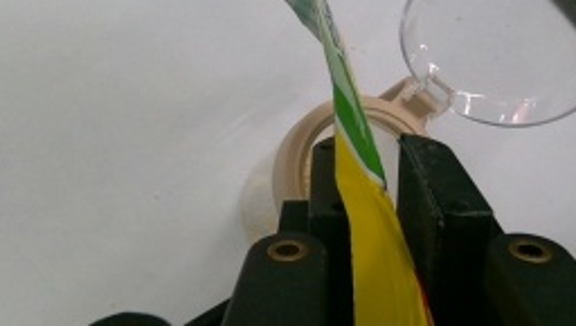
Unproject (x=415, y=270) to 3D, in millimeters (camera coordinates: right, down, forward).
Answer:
(23, 20, 87)

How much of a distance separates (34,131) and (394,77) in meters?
0.222

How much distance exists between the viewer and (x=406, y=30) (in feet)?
0.644

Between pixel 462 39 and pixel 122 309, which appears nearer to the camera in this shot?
pixel 462 39

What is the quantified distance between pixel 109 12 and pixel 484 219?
270mm

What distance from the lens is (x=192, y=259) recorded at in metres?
0.273

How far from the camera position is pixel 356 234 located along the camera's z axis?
8.5 cm

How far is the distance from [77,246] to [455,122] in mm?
253

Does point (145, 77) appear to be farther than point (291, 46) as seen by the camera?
No

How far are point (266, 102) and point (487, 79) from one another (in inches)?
5.55

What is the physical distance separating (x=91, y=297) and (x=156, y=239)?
42mm

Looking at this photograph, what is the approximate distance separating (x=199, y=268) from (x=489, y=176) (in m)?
0.211

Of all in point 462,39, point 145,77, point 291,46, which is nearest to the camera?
point 462,39

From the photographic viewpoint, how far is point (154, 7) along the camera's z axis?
29.9 centimetres

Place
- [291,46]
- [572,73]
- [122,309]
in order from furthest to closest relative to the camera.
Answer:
1. [291,46]
2. [122,309]
3. [572,73]

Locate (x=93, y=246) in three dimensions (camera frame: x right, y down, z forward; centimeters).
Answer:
(-10.0, 4.3, 26.0)

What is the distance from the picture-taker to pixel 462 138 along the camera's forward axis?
1.118 ft

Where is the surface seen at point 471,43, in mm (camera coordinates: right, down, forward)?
(77, -50, 200)

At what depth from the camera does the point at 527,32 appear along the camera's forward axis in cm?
18.4

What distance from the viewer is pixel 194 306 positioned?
0.877 ft

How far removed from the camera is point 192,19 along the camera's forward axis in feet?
0.999

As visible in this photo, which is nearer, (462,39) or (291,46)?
(462,39)

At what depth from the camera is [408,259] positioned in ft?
0.289
